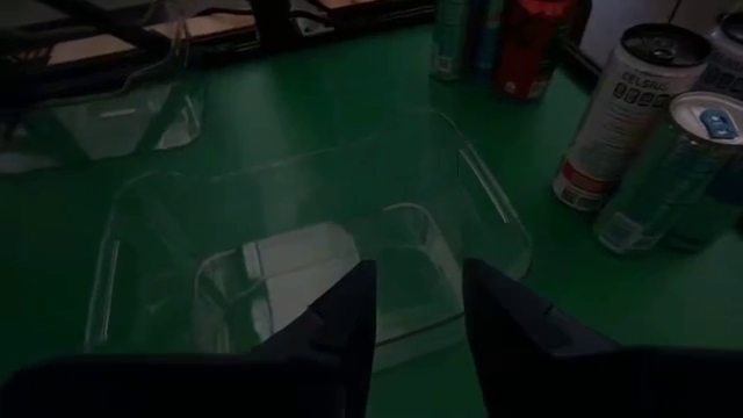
How big is the gap between the gripper tips and the binned can at (656,65)?
250 millimeters

Gripper needs to face the red can at (538,17). What's the shift across and up/down?
156 millimeters right, then 106 millimeters up

What's the approach-axis offset to the red can at (538,17) from the fingertips?
331 millimeters

